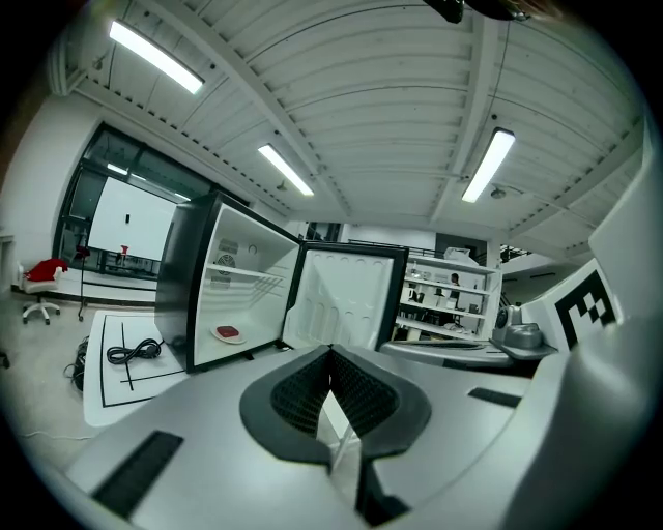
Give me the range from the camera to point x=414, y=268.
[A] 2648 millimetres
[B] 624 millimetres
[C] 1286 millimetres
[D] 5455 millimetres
A
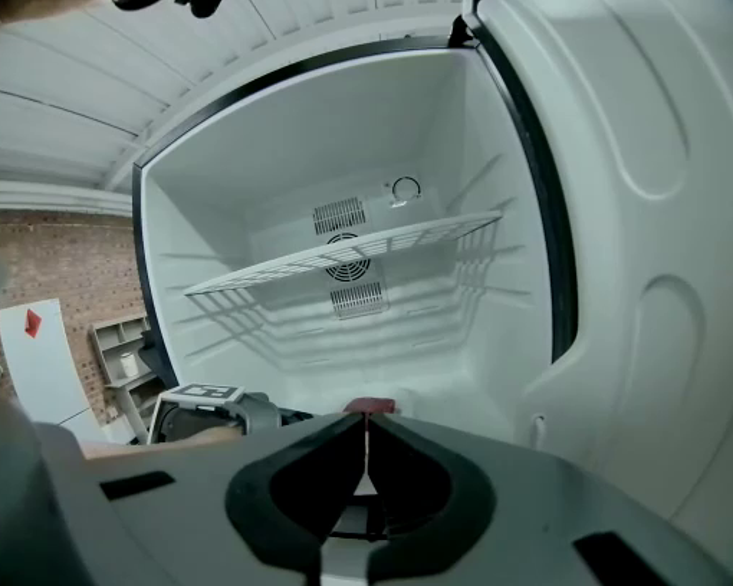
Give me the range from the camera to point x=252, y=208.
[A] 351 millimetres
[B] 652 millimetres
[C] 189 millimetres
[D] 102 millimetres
A
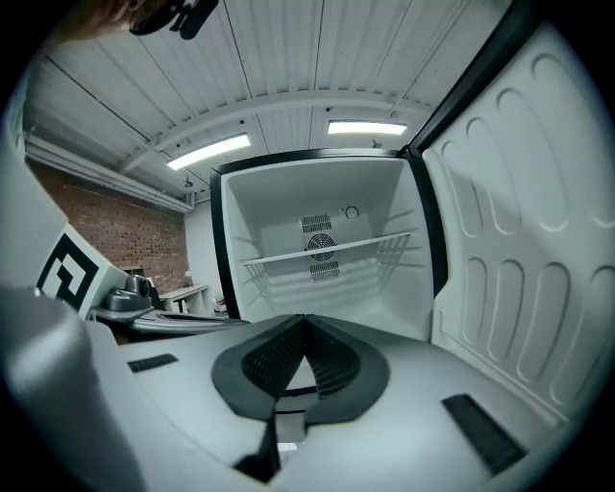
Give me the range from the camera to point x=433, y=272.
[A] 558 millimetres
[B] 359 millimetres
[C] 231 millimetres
C
